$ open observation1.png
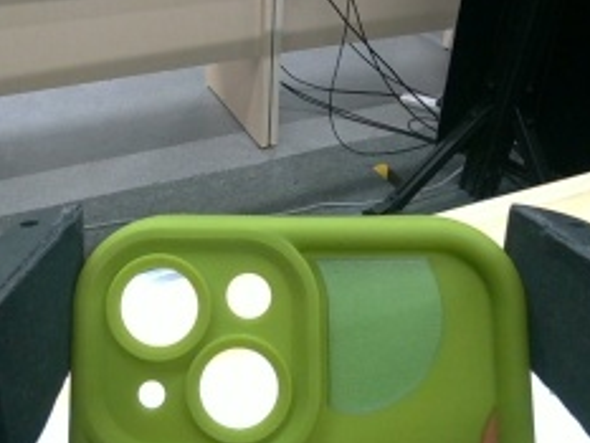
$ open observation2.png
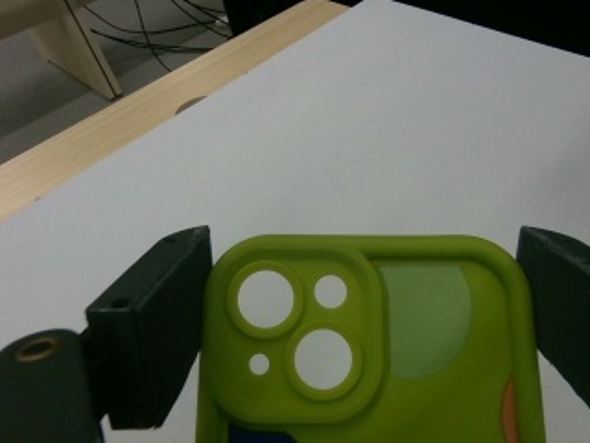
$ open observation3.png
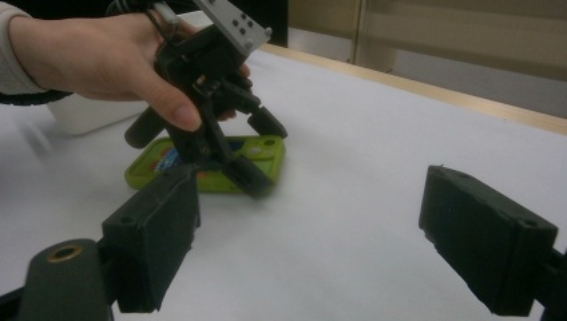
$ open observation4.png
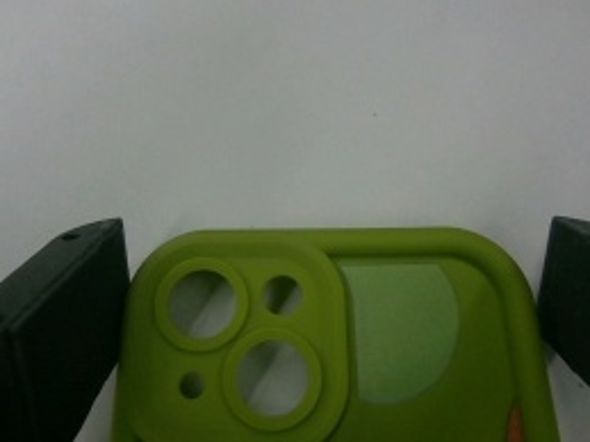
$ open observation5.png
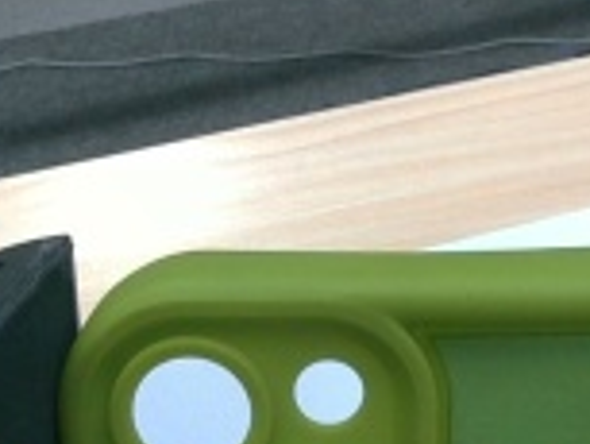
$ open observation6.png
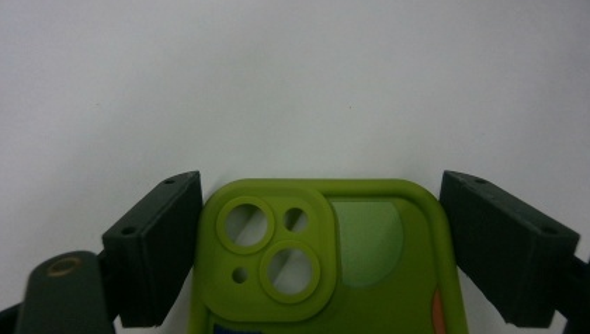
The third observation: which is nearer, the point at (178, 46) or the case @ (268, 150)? The point at (178, 46).
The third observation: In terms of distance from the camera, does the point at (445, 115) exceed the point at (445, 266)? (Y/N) Y.
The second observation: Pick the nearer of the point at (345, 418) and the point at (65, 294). The point at (345, 418).
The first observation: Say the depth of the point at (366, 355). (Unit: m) Around 0.1 m.
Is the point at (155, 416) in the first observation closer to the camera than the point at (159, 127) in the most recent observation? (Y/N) Y.
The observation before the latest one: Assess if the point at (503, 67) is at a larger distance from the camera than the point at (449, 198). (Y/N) Y.
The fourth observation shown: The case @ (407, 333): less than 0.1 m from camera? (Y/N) Y.
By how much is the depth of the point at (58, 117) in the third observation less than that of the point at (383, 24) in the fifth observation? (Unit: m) 1.1 m.
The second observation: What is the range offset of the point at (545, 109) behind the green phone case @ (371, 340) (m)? Around 0.2 m.
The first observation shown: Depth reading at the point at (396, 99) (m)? Around 2.1 m.
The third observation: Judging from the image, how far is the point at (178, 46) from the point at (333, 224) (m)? Around 0.2 m.
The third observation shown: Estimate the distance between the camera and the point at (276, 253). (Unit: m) Around 0.2 m.
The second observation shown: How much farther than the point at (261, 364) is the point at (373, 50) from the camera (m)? Around 0.3 m.
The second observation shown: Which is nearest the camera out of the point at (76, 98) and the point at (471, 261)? The point at (471, 261).
